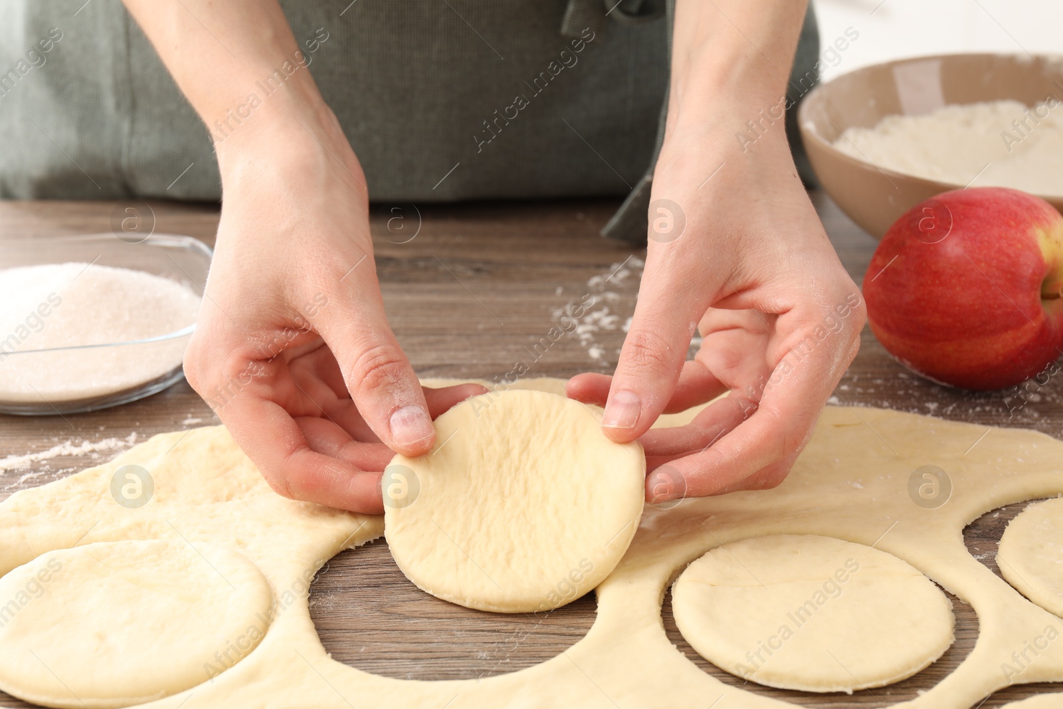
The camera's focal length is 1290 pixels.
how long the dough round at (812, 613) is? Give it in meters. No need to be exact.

0.08

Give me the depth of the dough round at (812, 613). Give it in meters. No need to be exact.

0.38

